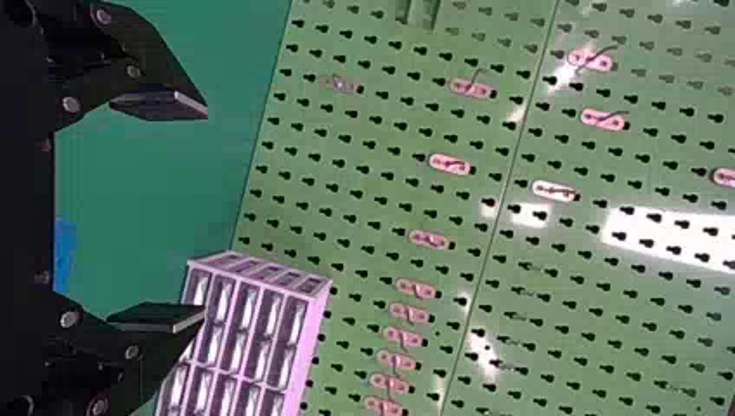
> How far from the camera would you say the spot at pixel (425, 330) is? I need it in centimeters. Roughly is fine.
74cm
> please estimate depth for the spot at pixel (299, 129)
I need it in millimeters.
772mm
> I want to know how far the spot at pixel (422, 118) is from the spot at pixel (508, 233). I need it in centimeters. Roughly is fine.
28cm
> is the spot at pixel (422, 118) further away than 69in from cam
No
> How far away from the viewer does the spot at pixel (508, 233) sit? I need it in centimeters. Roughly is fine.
73cm
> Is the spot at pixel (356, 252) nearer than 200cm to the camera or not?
Yes
